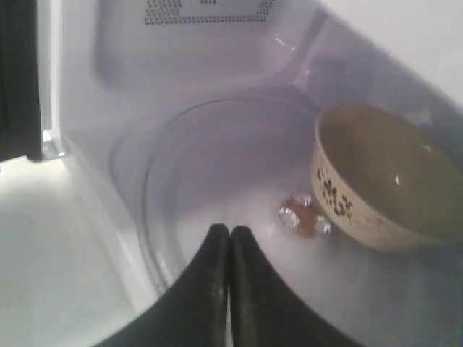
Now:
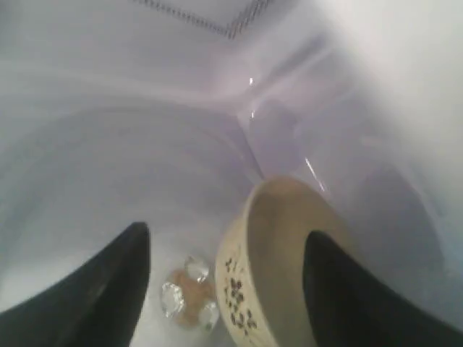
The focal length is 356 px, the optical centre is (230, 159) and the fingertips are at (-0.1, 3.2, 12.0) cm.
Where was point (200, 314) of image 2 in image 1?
[315, 227]
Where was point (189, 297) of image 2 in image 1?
[302, 215]
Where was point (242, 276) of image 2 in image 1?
[329, 174]
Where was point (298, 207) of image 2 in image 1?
[364, 126]
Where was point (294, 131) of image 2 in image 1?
[346, 73]
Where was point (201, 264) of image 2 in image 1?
[304, 194]
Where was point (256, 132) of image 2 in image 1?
[315, 89]
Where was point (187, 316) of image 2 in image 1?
[305, 229]
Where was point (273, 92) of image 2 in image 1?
[314, 51]
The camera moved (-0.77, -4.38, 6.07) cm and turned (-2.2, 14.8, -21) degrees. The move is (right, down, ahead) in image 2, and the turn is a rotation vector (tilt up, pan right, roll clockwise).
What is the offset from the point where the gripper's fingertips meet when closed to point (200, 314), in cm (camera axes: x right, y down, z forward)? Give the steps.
Same point in image 1: (315, 227)
Lens distortion: small
Corrected for the turn = (315, 227) rotated by (2.2, -14.8, 21) degrees = (197, 221)
Shift in y = 221 - 314 = -93 px
Pixels from centre = 221 - 159 = 62 px
Depth = (focal length · move down - pixels from centre · move ahead) / shift = (356 · (-4.38) - 62 · 6.07) / (-93) = (-1559.28 - 376.34) / (-93) = -1935.62 / (-93) = 20.8 cm
Right of the camera = (x - centre x) · depth / focal length = (200 - 230) · 20.8 / 356 = -1.8 cm
Down from the camera = (y - centre y) · depth / focal length = (314 - 159) · 20.8 / 356 = 9.1 cm
Offset = (right, down, depth) - fingertips = (-1.8, 9.1, 20.8) - (-0.1, 3.2, 12.0) = (-1.7, 5.9, 8.8) cm
Between the fingers? no
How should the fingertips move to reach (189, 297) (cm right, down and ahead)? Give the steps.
Same point in image 1: (302, 215)
Lens distortion: small
Corrected for the turn = (302, 215) rotated by (2.2, -14.8, 21) degrees = (189, 206)
Shift in y = 206 - 297 = -91 px
Pixels from centre = 206 - 159 = 47 px
Depth = (focal length · move down - pixels from centre · move ahead) / shift = (356 · (-4.38) - 47 · 6.07) / (-91) = (-1559.28 - 285.29) / (-91) = -1844.57 / (-91) = 20.3 cm
Right of the camera = (x - centre x) · depth / focal length = (189 - 230) · 20.3 / 356 = -2.3 cm
Down from the camera = (y - centre y) · depth / focal length = (297 - 159) · 20.3 / 356 = 7.9 cm
Offset = (right, down, depth) - fingertips = (-2.3, 7.9, 20.3) - (-0.1, 3.2, 12.0) = (-2.2, 4.7, 8.3) cm
Between the fingers? no
